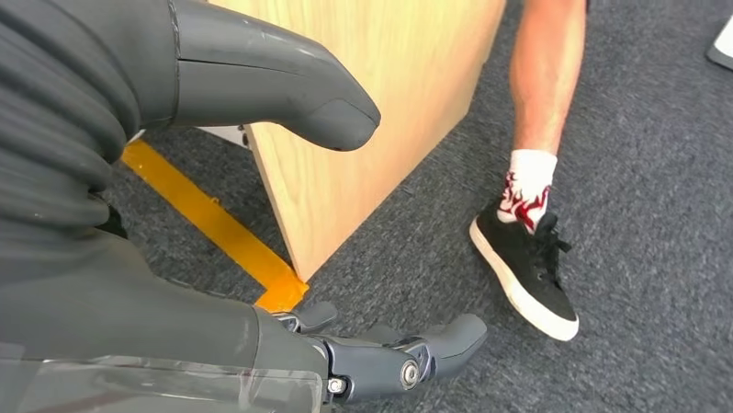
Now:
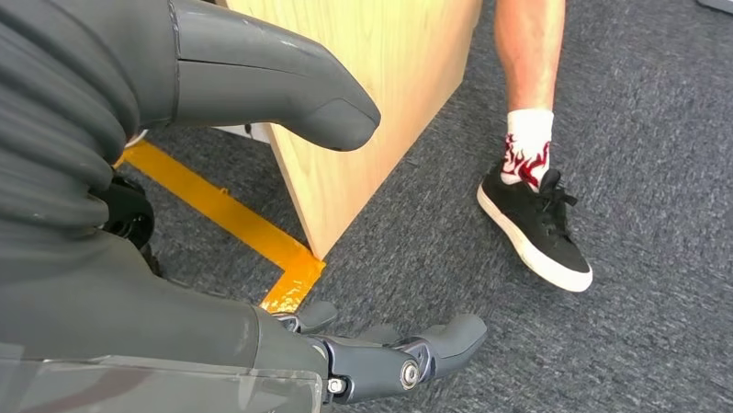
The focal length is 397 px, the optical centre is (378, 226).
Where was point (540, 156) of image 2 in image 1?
[538, 199]
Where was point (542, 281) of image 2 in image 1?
[525, 327]
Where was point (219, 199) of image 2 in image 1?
[209, 208]
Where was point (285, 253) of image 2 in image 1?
[269, 271]
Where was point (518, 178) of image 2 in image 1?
[514, 218]
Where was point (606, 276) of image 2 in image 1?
[590, 329]
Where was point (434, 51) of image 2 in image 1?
[441, 85]
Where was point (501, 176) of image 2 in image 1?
[497, 213]
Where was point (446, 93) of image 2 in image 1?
[450, 124]
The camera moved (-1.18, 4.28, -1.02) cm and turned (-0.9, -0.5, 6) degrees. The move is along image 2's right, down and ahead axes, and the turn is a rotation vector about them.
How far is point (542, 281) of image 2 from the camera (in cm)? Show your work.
Same point in image 1: (525, 327)
Lens distortion: small
Corrected for the turn = (525, 327) rotated by (0.9, 0.5, -6) degrees = (538, 305)
Disparity in y = 305 - 281 = 24 px
Pixels from centre = 305 - 226 = 79 px
Depth = (focal length · move down - pixels from centre · move ahead) / disparity = (397 · 4.28 - 79 · (-1.02)) / 24 = (1699.16 - (-80.58)) / 24 = 1779.74 / 24 = 74.2 cm
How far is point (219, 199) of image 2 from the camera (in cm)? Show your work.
Same point in image 1: (209, 208)
Lens distortion: small
Corrected for the turn = (209, 208) rotated by (0.9, 0.5, -6) degrees = (212, 219)
Disparity in y = 219 - 199 = 20 px
Pixels from centre = 219 - 226 = -7 px
Depth = (focal length · move down - pixels from centre · move ahead) / disparity = (397 · 4.28 - (-7) · (-1.02)) / 20 = (1699.16 - 7.14) / 20 = 1692.02 / 20 = 84.6 cm
